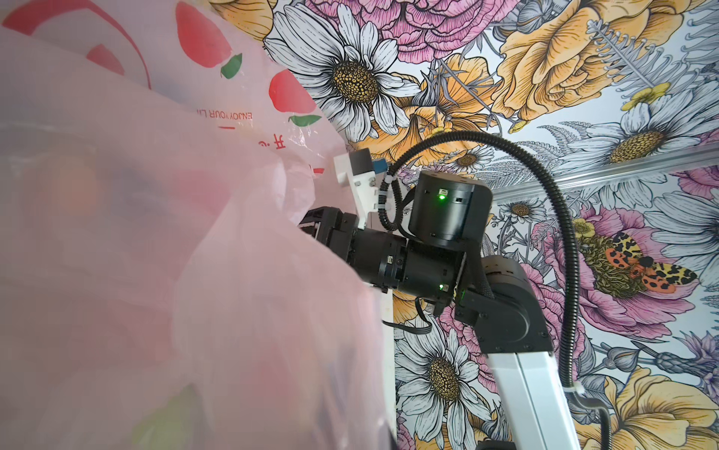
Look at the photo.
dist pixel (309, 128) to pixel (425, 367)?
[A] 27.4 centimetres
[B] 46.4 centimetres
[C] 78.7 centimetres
C
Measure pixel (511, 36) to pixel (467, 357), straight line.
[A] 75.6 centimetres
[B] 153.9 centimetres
A
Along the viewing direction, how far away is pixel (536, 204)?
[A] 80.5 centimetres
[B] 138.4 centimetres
A
